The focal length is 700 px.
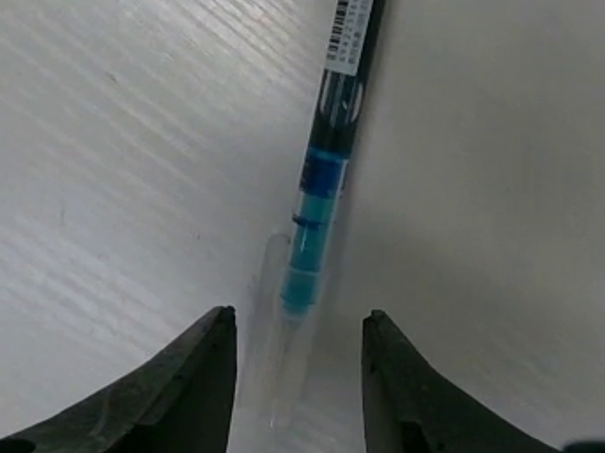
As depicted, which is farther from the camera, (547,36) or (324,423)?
(324,423)

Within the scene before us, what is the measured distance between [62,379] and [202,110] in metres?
0.08

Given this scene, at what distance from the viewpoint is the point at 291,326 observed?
0.537 feet

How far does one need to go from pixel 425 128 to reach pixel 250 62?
4.0 centimetres

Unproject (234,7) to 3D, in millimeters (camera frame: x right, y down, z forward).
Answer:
(-14, -46, 146)

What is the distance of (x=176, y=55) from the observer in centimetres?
15.0

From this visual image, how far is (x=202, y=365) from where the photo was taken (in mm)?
117

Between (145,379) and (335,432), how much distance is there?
80 millimetres

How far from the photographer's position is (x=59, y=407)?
17.4 centimetres

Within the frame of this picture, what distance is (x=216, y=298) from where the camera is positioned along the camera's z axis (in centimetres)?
16.3

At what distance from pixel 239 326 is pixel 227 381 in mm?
20

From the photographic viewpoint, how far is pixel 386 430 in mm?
96

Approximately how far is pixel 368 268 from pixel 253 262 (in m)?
0.03

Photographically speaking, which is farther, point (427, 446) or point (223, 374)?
point (223, 374)

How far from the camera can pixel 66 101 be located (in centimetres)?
15.4

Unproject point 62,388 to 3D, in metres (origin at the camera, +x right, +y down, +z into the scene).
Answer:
(-0.059, 0.040, 0.172)

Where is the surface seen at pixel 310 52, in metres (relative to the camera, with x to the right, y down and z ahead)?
(0.002, -0.037, 0.147)

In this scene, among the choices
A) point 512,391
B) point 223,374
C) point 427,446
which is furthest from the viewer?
point 512,391

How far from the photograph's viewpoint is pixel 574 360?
6.34 inches

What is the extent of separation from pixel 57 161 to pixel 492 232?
0.324 feet

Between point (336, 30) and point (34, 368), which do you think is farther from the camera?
point (34, 368)

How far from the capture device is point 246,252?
160 millimetres

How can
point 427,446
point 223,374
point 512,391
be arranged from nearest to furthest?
point 427,446 < point 223,374 < point 512,391
